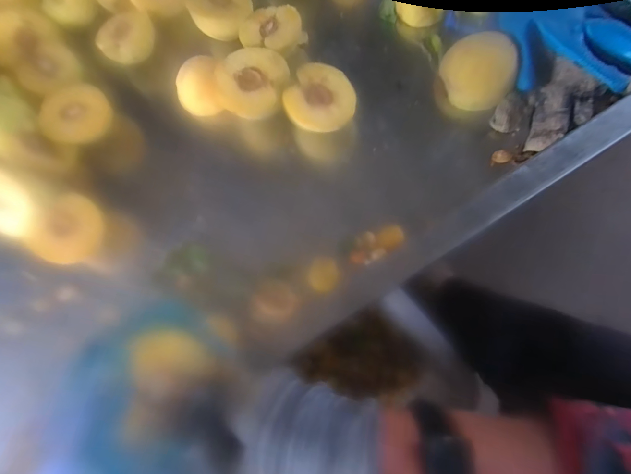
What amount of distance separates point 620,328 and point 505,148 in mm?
707

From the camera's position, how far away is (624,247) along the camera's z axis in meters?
0.773

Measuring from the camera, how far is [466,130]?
1.111 feet

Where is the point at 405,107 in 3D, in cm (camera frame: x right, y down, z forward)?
(9.4, -13.5, 34.9)

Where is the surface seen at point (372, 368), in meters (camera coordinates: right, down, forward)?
(0.100, 0.230, 0.585)

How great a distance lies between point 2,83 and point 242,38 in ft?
0.908

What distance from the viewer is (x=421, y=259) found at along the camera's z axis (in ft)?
0.842

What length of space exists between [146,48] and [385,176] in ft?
1.042

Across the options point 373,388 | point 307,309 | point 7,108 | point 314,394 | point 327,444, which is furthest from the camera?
point 373,388

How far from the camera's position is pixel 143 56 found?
1.296 feet

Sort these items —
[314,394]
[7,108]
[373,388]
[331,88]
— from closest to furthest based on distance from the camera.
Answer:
[314,394] → [331,88] → [7,108] → [373,388]

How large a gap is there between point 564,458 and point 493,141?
268 mm

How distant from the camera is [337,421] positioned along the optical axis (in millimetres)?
186

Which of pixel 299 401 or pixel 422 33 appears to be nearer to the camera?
pixel 299 401

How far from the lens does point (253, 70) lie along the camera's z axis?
1.098ft

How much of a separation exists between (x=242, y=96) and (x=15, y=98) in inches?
10.49

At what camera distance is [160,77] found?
41.6 centimetres

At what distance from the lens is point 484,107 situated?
332 millimetres

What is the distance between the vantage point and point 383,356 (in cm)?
58.3

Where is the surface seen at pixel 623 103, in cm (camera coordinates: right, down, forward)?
(24.6, -10.7, 26.8)

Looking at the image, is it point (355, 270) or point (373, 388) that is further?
point (373, 388)

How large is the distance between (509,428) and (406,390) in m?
0.399

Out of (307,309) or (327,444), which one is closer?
(327,444)
